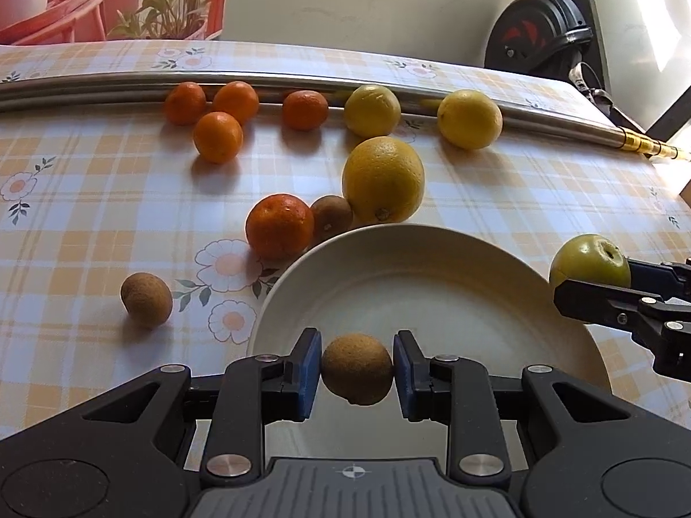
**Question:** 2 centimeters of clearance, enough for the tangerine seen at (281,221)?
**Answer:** No.

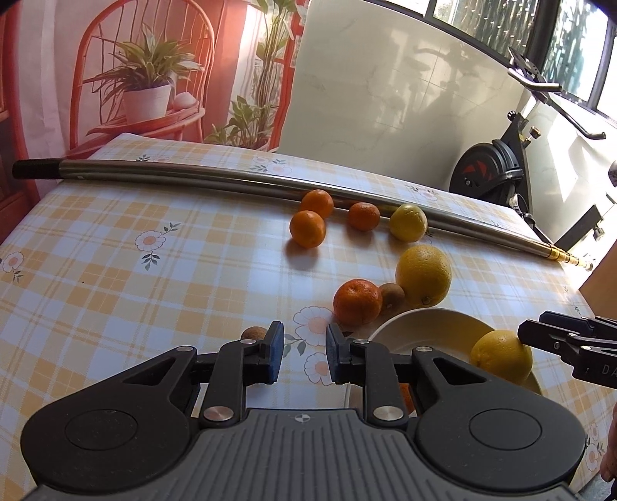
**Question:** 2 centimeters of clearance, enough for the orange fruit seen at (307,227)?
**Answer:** No.

